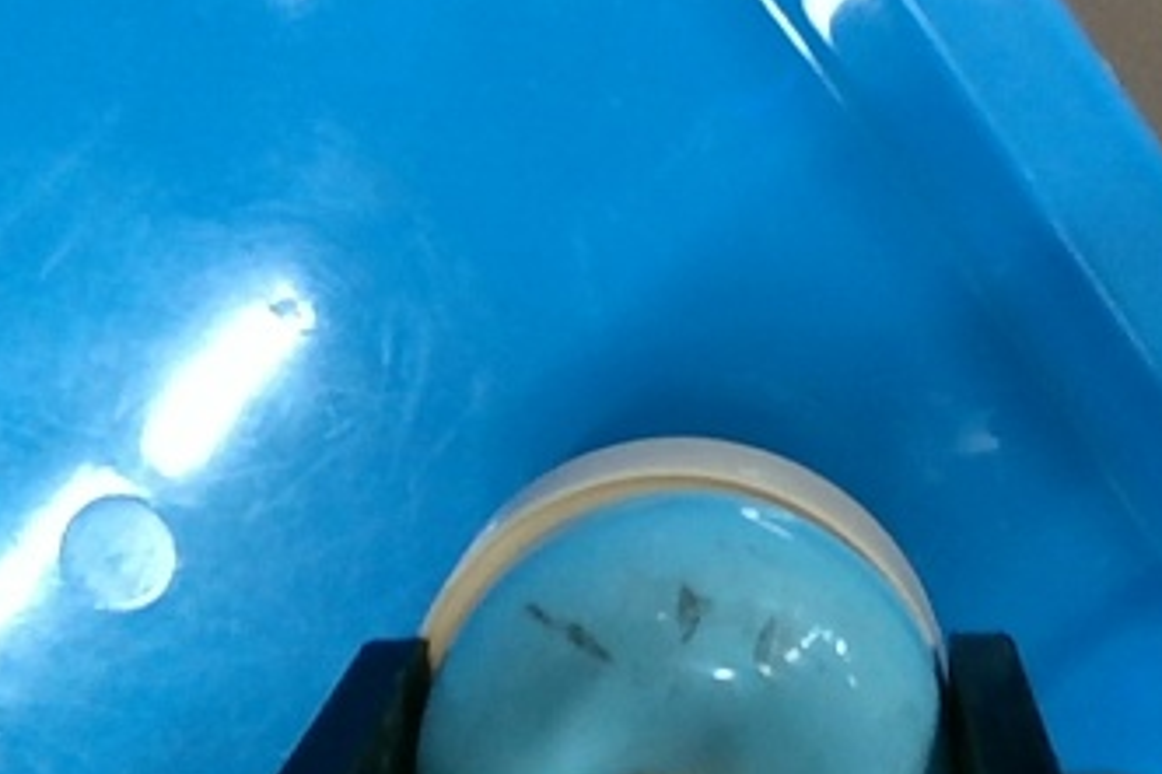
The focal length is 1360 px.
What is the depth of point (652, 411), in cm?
17.4
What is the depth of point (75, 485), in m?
0.18
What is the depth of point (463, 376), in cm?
17.4
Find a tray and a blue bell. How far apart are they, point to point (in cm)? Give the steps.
Tray: pixel (1121, 232), depth ≈ 14.2 cm
Blue bell: pixel (673, 709), depth ≈ 12.7 cm
Offset across the image ≈ 6.4 cm
Depth offset = 14.2 − 12.7 = 1.5 cm
Straight-line distance = √(offset across the image² + depth offset²) = √(6.4² + 1.5²) = 6.6 cm
